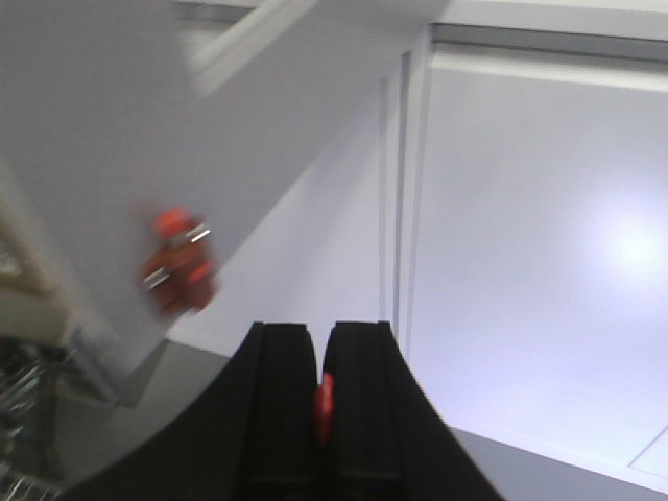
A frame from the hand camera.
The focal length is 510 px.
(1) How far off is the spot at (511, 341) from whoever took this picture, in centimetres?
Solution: 74.1 centimetres.
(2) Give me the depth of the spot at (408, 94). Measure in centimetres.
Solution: 53.4 centimetres.
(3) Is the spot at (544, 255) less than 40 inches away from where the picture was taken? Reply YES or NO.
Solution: YES.
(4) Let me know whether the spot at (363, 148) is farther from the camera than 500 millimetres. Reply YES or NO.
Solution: YES.
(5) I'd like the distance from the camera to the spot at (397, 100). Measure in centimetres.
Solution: 54.4 centimetres.
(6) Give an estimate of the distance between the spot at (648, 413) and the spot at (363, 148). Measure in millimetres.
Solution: 562 millimetres.
